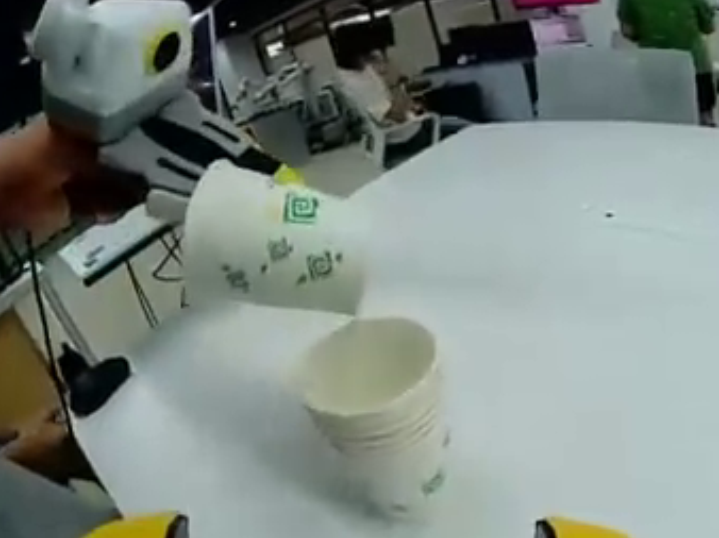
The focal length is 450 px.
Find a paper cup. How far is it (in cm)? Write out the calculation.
Pixel: (266, 243)
Opposite edges: (186, 231), (364, 242)
Span in the image = sqrt((364 - 186)^2 + (242 - 231)^2) = 178 px
Physical span: about 8.2 cm
Depth = focal length * physical span / span in the image = 450 * 8.2 / 178 = 20.7 cm
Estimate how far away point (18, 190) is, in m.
0.204
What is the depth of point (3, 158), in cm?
19.6
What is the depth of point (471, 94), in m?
3.697
